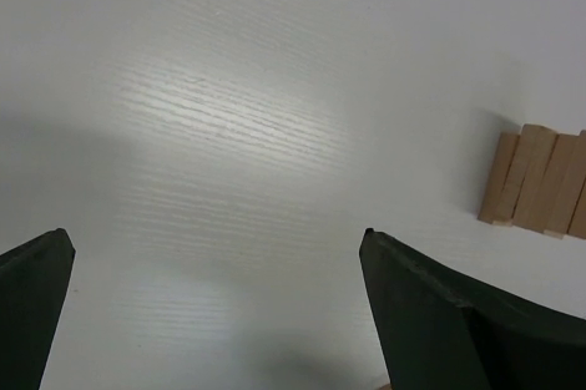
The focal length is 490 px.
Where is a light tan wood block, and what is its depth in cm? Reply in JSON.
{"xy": [545, 140], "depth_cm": 36.0}
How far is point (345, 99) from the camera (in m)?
0.326
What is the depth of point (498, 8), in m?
0.362
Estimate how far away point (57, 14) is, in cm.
24.9
